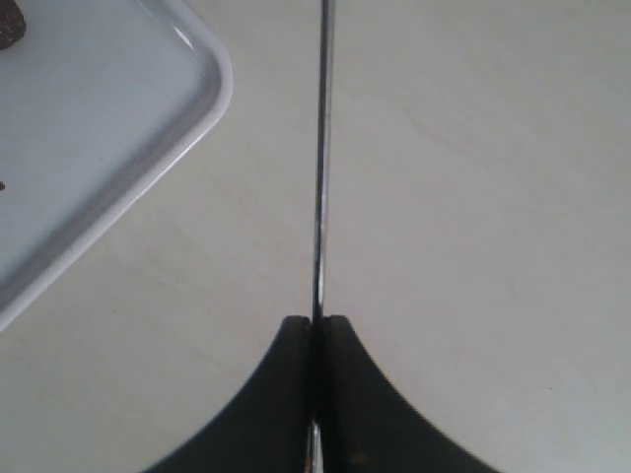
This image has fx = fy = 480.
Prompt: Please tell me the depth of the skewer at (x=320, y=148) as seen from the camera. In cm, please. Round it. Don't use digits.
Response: twenty-five centimetres

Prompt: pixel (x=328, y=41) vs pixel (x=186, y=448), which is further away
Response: pixel (x=328, y=41)

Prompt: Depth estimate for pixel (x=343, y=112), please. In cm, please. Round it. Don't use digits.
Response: twenty-six centimetres

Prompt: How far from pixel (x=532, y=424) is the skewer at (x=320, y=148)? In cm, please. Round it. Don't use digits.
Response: eighteen centimetres

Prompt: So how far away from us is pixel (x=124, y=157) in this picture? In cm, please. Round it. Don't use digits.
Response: twenty-five centimetres

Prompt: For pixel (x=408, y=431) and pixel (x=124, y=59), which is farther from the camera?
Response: pixel (x=124, y=59)

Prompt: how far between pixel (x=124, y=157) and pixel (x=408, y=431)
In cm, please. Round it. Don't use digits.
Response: twenty-two centimetres

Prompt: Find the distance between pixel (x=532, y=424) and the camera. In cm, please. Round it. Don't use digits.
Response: twenty-five centimetres

